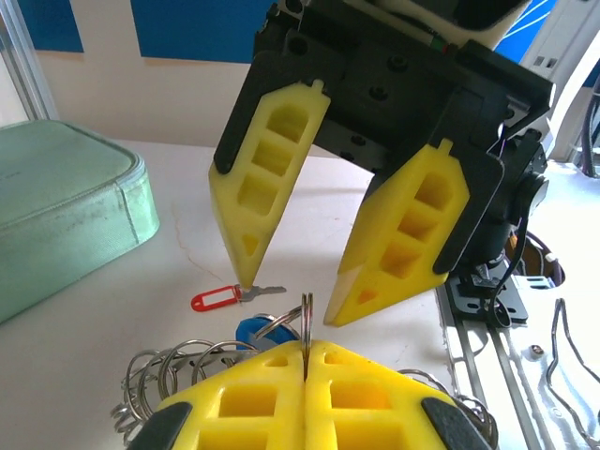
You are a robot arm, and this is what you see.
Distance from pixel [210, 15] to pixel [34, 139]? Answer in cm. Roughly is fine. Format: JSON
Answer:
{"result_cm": 34}
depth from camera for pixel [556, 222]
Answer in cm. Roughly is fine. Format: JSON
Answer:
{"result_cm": 49}
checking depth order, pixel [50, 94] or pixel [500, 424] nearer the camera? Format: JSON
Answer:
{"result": "pixel [500, 424]"}
